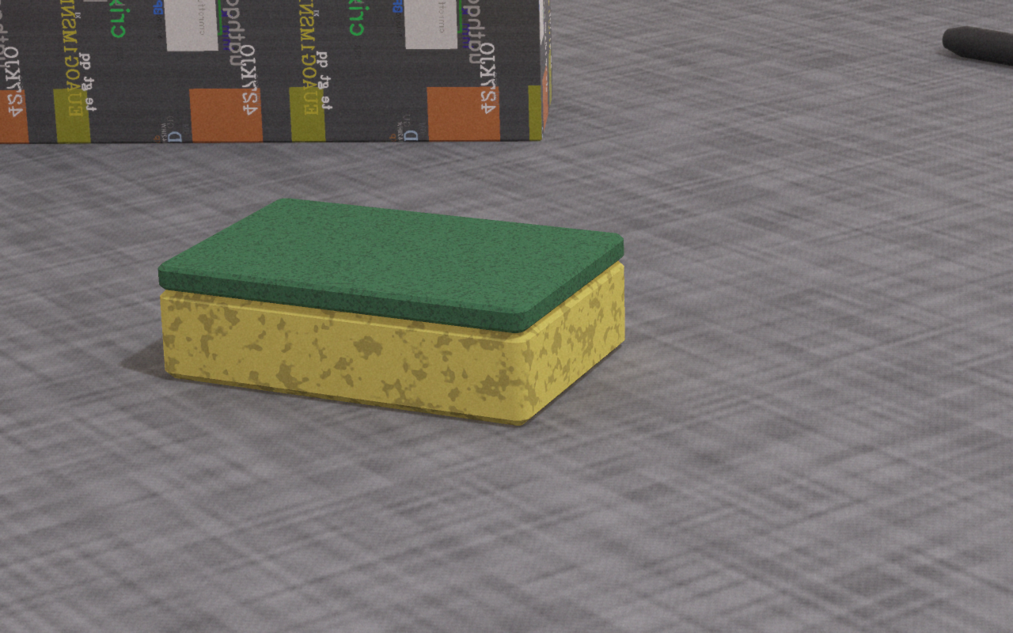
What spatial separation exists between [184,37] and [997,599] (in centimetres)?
40.5

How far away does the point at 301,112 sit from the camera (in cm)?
86.3

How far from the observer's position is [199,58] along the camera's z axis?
0.860m

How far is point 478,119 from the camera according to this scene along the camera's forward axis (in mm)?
859

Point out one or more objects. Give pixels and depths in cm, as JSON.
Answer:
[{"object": "sponge", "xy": [395, 308], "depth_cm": 62.9}]

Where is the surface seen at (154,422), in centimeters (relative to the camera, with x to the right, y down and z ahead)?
(-8.1, 2.4, 63.5)

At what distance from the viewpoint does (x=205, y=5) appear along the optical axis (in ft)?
2.802

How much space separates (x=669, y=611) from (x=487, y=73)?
1.153 feet

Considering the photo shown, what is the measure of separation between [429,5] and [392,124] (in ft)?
0.132

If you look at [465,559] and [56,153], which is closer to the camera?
[465,559]

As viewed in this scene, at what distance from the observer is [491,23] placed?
84.9 centimetres

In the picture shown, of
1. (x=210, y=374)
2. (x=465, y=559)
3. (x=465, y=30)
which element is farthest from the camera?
(x=465, y=30)

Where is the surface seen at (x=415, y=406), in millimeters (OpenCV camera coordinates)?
(-21, 21, 635)

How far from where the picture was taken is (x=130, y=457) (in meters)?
0.615

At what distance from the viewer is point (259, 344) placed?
2.125 ft

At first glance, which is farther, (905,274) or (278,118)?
(278,118)

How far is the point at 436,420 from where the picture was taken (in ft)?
2.073

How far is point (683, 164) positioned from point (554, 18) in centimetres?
20.8
